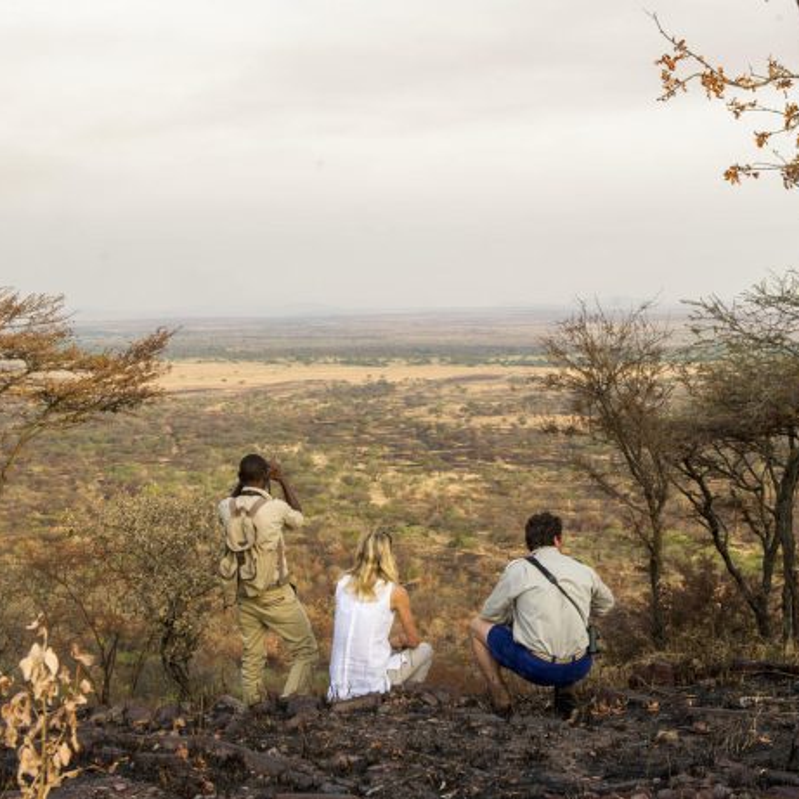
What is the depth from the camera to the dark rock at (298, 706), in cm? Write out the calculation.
Edge pixels: (279, 709), (322, 701)
Actual span across the view ≈ 25.3 cm
Span in pixels = √((322 − 279)² + (709 − 701)²) = 44 px
Focal length ≈ 980 px
Depth = focal length × actual span / span in pixels = 980 × 25.3 / 44 = 563.5 cm
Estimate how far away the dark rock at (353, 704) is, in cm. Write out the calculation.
Edge pixels: (328, 710), (385, 698)
Actual span across the view ≈ 33.2 cm
Span in pixels = √((385 − 328)² + (710 − 698)²) = 58 px
Depth = focal length × actual span / span in pixels = 980 × 33.2 / 58 = 561.0 cm
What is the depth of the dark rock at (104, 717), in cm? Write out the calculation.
Edge pixels: (86, 717), (126, 717)
Actual span across the view ≈ 22.1 cm
Span in pixels = 126 − 86 = 40 px
Depth = focal length × actual span / span in pixels = 980 × 22.1 / 40 = 541.5 cm
